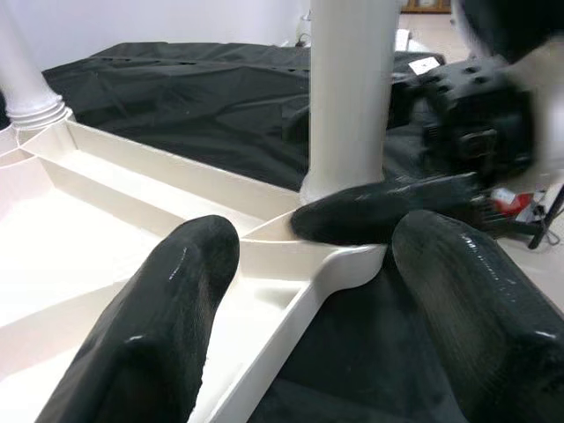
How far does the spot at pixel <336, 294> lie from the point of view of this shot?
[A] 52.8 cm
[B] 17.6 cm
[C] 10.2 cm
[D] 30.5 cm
B
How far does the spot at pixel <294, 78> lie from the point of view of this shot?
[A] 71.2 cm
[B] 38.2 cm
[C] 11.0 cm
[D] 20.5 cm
B
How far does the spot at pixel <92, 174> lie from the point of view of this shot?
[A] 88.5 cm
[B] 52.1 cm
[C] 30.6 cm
C
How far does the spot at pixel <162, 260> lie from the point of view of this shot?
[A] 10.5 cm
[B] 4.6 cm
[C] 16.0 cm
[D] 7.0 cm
D
